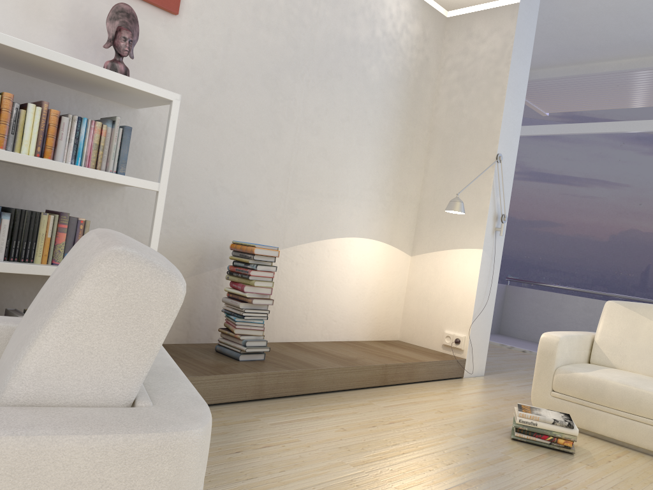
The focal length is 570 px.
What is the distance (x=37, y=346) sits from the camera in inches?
35.5

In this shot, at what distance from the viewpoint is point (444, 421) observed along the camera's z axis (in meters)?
3.31

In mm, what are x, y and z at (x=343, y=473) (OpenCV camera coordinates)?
(69, 928, 2301)

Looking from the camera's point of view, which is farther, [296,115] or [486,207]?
[486,207]

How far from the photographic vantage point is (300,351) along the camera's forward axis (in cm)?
393

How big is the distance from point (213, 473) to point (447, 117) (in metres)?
3.91

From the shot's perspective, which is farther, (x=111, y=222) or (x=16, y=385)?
(x=111, y=222)

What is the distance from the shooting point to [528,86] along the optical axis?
7688 millimetres

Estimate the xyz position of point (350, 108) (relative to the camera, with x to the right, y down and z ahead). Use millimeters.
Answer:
(188, -1074, 4442)

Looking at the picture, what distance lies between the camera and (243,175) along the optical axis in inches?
149

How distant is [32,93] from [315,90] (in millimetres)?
1970

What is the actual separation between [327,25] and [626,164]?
8766 mm

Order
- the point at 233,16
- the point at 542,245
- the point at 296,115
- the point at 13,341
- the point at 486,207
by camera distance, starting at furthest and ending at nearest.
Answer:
the point at 542,245 > the point at 486,207 > the point at 296,115 > the point at 233,16 > the point at 13,341

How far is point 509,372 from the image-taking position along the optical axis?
5365 millimetres

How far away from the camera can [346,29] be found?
4.32 m

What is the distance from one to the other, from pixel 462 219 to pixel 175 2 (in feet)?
9.41

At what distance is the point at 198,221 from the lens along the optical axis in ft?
11.7

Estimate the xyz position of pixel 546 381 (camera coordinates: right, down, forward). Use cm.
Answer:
(143, 88, 367)

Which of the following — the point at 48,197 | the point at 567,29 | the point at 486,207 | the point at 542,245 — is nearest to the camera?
the point at 48,197

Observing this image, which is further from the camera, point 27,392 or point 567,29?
point 567,29

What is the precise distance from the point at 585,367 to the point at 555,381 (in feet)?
0.86

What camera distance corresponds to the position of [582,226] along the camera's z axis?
10.8 m

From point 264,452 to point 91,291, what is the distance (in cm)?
168
